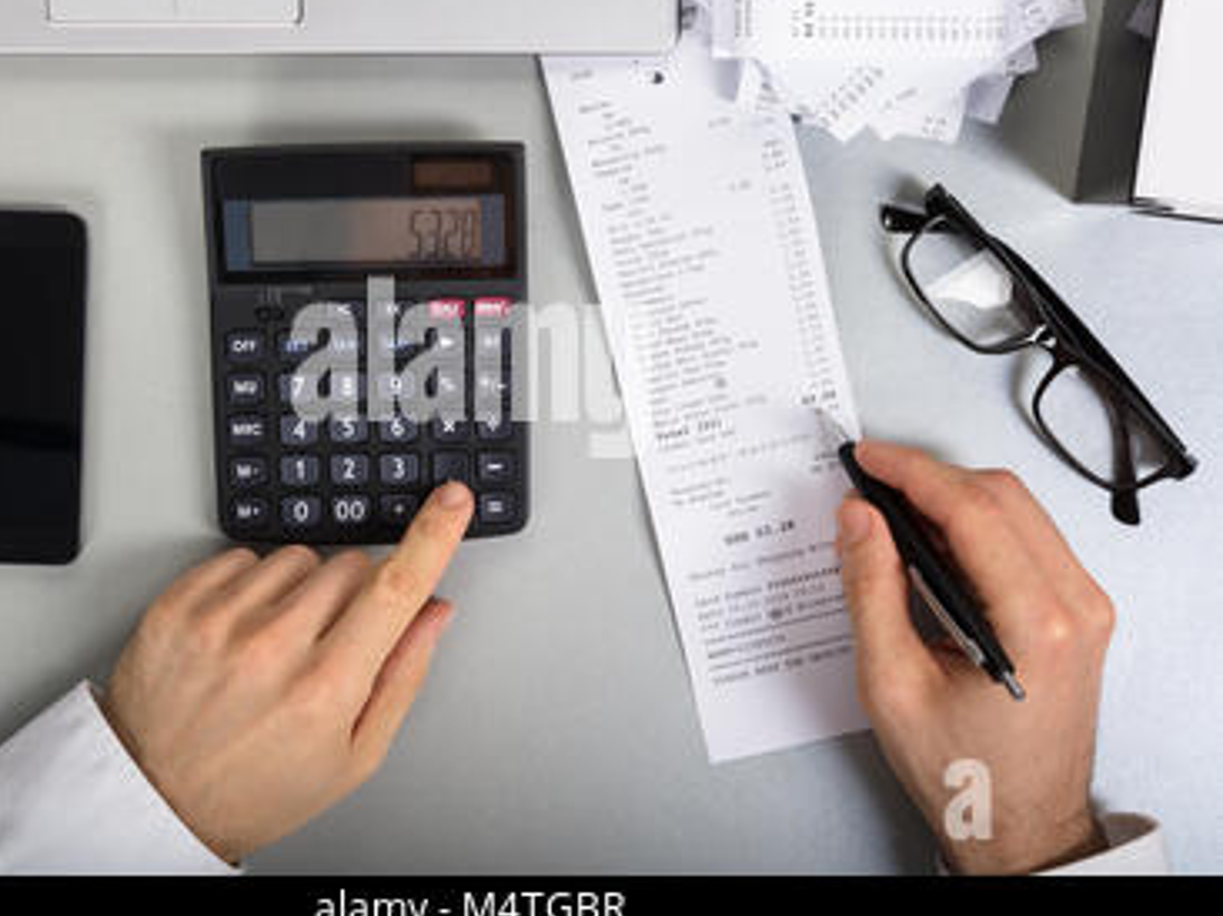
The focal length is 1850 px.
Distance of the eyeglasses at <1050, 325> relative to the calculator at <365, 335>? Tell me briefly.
roughly 260mm
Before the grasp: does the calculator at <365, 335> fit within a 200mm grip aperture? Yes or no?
yes
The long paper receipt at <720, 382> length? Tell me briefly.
I'd guess 270mm.
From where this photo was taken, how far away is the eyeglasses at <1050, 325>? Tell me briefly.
Depth: 702mm.
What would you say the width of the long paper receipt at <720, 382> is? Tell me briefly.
Probably around 85mm.
